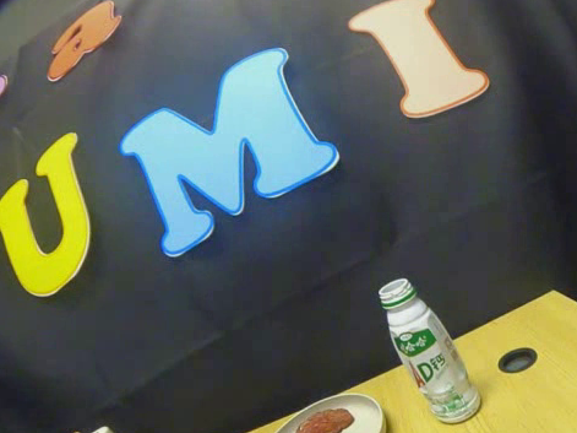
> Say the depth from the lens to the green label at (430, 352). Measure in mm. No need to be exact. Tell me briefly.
Depth: 355 millimetres.
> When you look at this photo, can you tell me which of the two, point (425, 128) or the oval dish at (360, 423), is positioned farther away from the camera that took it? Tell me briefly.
That's point (425, 128).
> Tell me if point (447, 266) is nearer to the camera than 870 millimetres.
Yes
